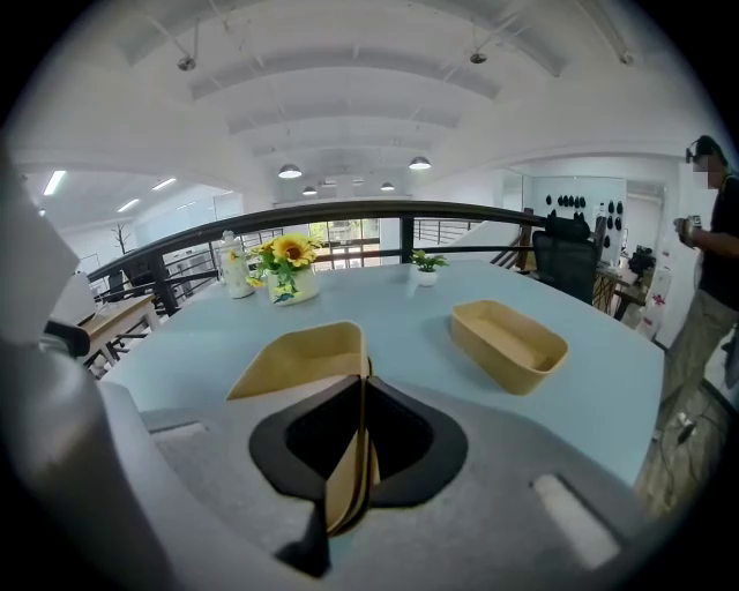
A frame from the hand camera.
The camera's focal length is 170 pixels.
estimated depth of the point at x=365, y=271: 626 mm
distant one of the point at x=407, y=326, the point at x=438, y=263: The point at x=438, y=263
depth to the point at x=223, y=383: 182 mm
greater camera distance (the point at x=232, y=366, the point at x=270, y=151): The point at x=270, y=151
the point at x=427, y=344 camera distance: 252 mm
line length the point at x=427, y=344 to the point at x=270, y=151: 5682 mm
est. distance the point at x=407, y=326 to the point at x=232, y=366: 292 mm
